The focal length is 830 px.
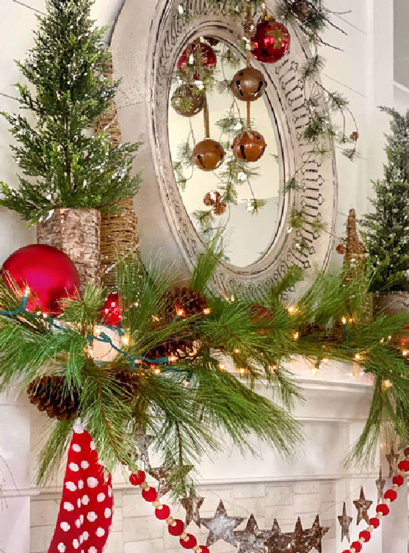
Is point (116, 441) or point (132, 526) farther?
point (132, 526)

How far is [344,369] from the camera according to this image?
185cm

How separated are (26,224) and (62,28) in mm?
334

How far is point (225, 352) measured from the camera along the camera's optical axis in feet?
4.53

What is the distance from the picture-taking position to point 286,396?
5.21 feet

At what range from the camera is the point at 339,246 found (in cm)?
211

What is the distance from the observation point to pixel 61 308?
3.95 feet

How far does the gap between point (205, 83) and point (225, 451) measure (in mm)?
786

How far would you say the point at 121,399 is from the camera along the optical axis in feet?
3.98

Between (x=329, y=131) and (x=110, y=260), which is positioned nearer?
(x=110, y=260)

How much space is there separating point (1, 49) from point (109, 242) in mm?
384

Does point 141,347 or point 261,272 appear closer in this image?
point 141,347

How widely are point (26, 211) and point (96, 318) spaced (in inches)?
11.0

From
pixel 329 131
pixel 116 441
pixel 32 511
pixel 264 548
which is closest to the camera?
pixel 116 441

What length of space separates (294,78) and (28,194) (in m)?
0.92

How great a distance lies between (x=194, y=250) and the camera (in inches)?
63.6

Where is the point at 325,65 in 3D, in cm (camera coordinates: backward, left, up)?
(-225, -33, 57)

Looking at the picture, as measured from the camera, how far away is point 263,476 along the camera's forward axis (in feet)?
5.94

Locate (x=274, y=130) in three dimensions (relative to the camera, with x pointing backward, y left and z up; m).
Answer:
(-2.02, -0.17, 0.35)

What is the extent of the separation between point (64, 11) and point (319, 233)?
89 centimetres

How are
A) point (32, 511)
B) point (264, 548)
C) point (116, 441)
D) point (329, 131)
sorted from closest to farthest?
point (116, 441) → point (32, 511) → point (264, 548) → point (329, 131)

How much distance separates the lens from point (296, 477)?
1901mm

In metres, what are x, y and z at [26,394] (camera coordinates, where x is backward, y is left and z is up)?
(-1.30, 0.28, -0.18)
